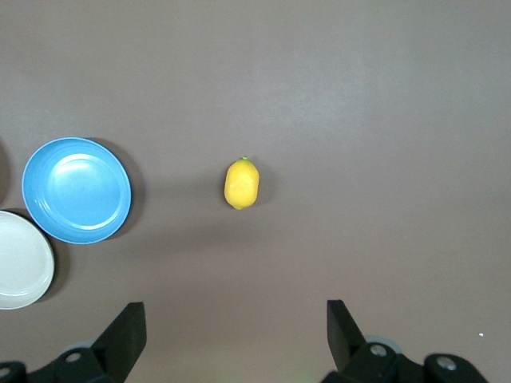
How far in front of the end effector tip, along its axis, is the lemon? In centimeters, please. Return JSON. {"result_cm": 35.6}
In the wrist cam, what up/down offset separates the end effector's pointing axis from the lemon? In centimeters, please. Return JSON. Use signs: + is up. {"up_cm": 3.4}
